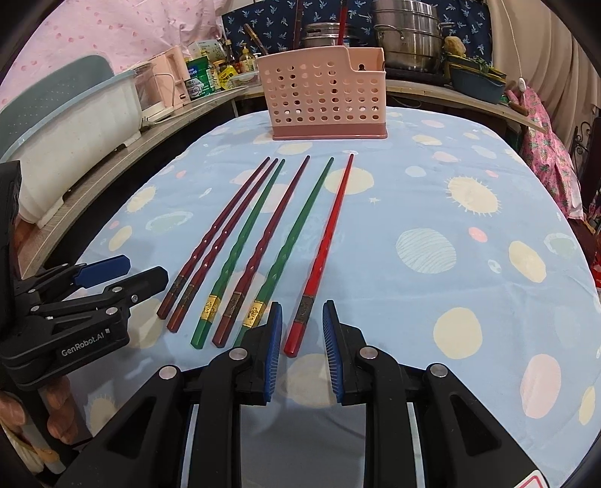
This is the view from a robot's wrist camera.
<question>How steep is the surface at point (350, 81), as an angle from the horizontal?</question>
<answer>about 89 degrees</answer>
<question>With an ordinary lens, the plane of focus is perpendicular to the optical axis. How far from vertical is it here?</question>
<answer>about 46 degrees</answer>
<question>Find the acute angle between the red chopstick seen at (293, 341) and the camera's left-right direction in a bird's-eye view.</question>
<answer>about 70 degrees</answer>
